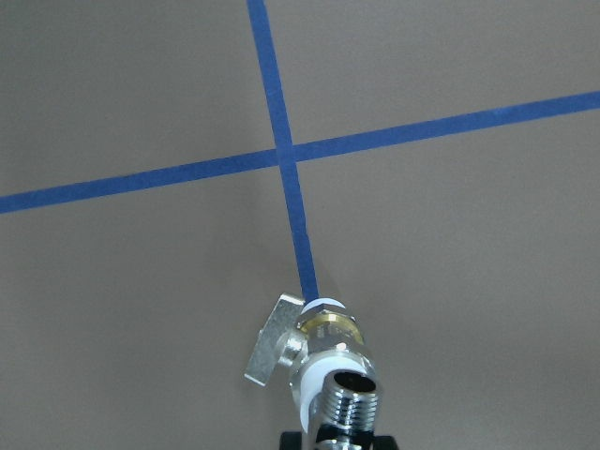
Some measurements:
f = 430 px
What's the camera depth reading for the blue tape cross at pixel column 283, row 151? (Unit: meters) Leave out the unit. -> 0.254
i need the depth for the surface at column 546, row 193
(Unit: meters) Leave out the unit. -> 0.257
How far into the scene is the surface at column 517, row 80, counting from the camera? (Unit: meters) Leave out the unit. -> 0.245
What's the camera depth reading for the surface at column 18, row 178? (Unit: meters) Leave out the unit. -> 0.257
